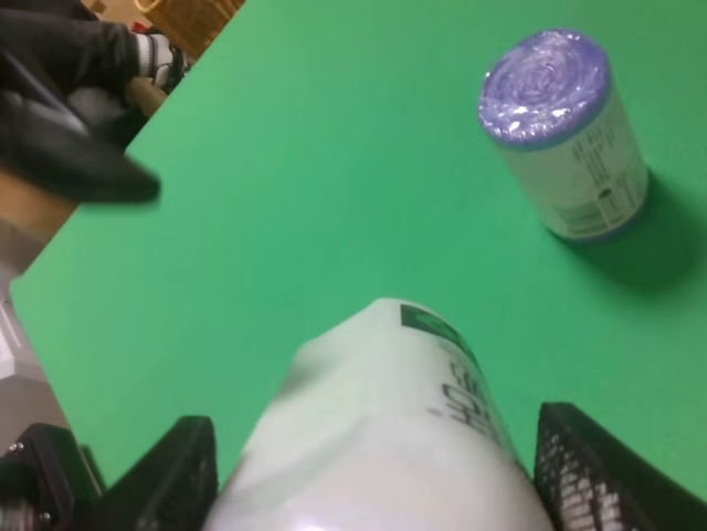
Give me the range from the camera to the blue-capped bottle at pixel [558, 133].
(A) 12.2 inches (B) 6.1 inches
(A)

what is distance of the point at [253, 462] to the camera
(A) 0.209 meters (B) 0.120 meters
(B)

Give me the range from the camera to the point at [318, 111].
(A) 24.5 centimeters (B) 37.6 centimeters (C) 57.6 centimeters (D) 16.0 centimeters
(C)

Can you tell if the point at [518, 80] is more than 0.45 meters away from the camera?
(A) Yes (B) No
(B)

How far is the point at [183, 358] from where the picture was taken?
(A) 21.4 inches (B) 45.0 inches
(A)

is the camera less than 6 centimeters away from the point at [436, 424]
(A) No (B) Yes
(A)

